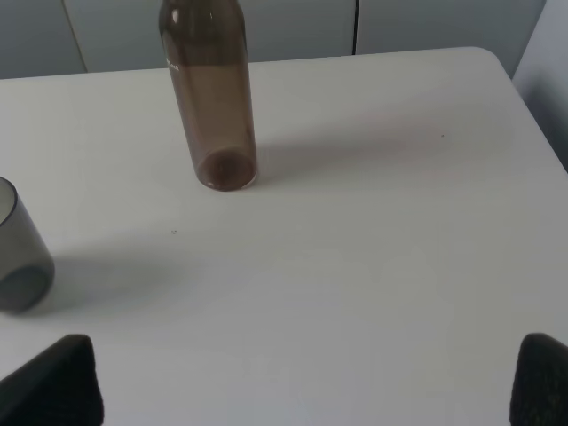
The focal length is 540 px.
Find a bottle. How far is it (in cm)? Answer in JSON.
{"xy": [214, 61], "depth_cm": 40.9}
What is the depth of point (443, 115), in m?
0.589
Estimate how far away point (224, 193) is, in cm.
51.1
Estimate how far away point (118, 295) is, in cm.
44.0
